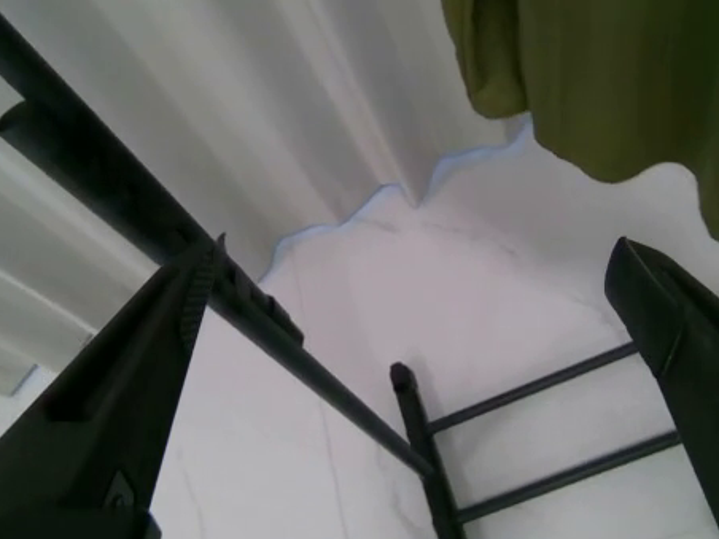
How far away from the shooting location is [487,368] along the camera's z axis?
0.848m

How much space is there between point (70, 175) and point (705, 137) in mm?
433

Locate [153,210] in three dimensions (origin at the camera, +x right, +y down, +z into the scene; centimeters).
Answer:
(-12.8, -3.6, 32.1)

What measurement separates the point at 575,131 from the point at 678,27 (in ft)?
0.388

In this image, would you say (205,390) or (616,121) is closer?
(616,121)

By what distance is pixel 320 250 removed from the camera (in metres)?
1.150

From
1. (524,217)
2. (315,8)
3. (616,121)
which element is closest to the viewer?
(616,121)

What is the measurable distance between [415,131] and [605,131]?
0.654 metres

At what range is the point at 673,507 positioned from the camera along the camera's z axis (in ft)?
2.143

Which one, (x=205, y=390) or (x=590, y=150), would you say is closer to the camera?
(x=590, y=150)

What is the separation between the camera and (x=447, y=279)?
97.8 centimetres

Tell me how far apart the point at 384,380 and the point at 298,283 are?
1.052 feet

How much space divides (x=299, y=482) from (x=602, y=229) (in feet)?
2.266

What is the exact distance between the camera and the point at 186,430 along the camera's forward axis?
3.325 feet

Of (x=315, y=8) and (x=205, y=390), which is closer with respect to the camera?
(x=315, y=8)

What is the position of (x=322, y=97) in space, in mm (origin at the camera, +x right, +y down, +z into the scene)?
(-70, -320, 961)

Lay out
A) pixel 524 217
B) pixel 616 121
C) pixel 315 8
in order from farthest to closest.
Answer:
pixel 524 217, pixel 315 8, pixel 616 121

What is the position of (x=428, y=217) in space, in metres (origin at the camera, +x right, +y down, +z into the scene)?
(0.146, -0.110, 1.085)

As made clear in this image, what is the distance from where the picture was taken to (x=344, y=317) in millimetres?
1019

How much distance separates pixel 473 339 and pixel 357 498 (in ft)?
1.066

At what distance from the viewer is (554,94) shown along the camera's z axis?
1.414 feet

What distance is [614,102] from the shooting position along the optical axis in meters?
0.390

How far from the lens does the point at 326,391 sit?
1.627 feet
